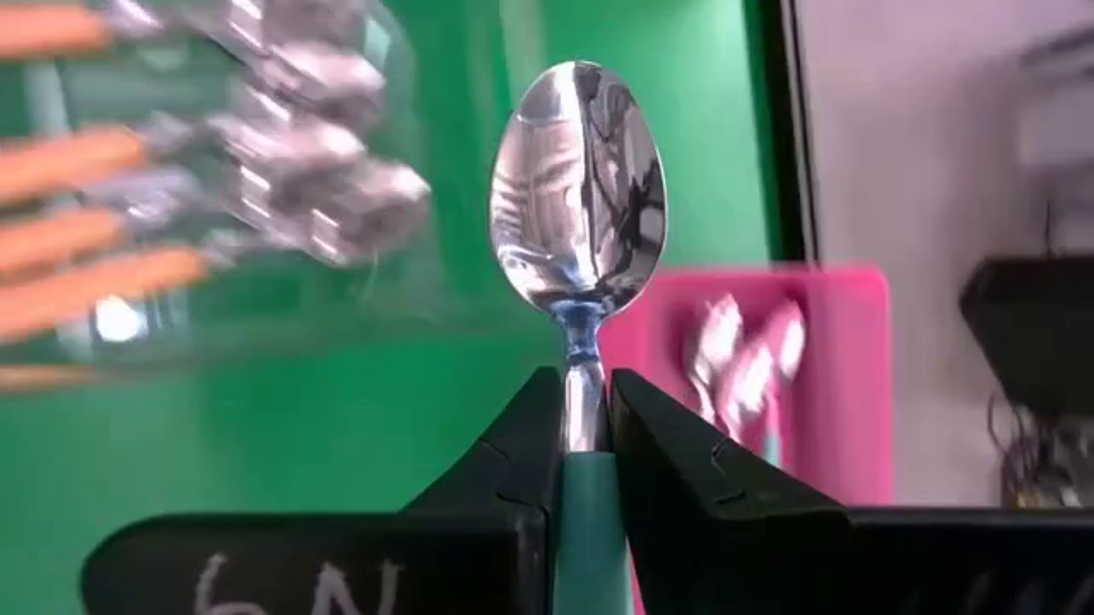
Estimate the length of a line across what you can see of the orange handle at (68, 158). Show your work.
Actual size ~ 1.9 cm
Endpoints: (62, 136), (76, 187)
Apparent size = sqrt((76 - 62)**2 + (187 - 136)**2) = 53 px
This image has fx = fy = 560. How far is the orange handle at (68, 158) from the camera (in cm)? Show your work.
Distance = focal length * actual size / apparent size = 560 * 1.9 / 53 = 20.1 cm
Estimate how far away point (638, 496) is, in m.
0.09
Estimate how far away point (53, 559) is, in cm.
21.1
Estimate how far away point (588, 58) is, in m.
0.32
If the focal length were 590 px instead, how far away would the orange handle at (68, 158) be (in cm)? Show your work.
Distance = focal length * actual size / apparent size = 590 * 1.9 / 53 = 21.2 cm
